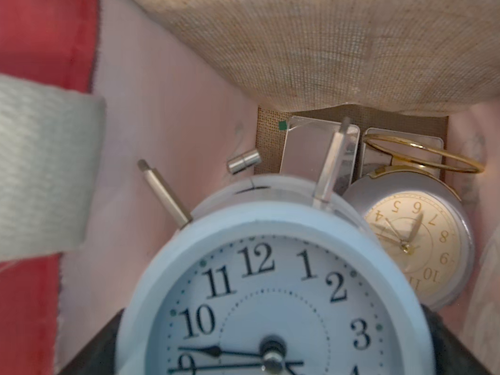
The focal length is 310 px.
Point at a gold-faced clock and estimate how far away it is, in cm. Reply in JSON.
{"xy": [411, 209], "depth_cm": 20.3}
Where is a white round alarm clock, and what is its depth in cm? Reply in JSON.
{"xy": [274, 331], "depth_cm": 8.7}
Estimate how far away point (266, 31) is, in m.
0.113
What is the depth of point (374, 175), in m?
0.213
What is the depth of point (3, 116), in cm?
6.7
